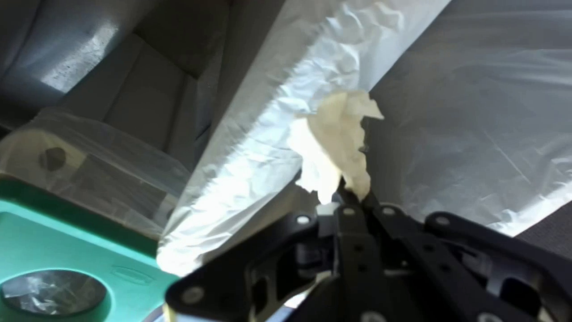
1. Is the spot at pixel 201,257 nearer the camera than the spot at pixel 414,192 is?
yes
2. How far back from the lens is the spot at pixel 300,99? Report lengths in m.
0.199 m
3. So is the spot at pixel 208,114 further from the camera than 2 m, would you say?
no
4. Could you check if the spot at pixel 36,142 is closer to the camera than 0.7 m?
yes
